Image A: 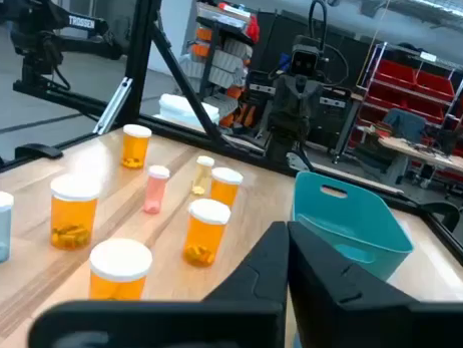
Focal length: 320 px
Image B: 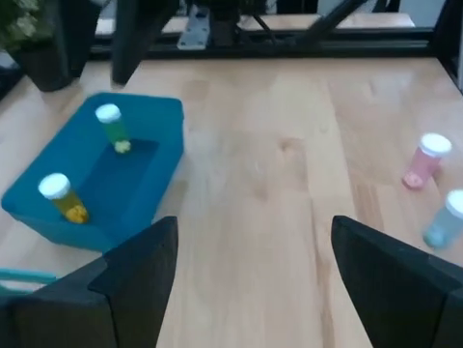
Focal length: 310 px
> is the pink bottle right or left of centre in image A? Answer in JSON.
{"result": "left"}
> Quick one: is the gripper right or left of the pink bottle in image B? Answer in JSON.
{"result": "left"}
